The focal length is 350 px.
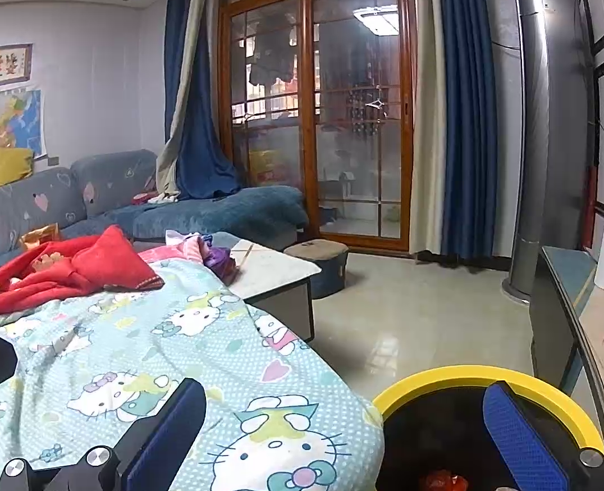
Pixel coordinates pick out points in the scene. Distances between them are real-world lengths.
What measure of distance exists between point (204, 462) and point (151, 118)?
11.887ft

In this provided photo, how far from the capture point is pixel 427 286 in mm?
1837

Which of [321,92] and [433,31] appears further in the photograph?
[321,92]

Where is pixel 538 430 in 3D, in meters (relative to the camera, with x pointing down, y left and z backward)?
(0.047, -0.061, -0.065)

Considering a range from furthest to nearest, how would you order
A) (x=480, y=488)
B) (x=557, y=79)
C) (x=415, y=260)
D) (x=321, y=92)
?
1. (x=321, y=92)
2. (x=415, y=260)
3. (x=557, y=79)
4. (x=480, y=488)

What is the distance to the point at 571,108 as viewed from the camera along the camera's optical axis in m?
1.221

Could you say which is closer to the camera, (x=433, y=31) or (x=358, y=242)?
(x=433, y=31)

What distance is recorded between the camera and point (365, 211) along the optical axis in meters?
2.589

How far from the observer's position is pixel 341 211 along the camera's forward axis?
270.1 centimetres

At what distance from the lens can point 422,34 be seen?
170.0 centimetres

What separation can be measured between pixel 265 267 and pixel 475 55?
1707mm

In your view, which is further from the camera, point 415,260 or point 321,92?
point 321,92

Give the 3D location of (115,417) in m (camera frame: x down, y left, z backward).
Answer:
(0.158, 0.189, -0.270)

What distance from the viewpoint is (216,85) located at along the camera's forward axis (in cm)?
276.0

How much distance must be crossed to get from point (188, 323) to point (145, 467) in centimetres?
40.3

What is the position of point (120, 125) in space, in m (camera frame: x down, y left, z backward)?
(-1.269, 1.883, -3.048)

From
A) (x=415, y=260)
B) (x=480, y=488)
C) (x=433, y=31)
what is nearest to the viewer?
(x=480, y=488)

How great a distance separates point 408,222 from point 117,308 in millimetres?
2088

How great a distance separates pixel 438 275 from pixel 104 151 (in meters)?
3.164

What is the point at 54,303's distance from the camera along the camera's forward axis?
0.533 m

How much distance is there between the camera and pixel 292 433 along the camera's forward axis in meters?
0.240

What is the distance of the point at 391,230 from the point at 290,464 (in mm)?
2401

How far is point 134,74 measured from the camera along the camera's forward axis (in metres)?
3.079
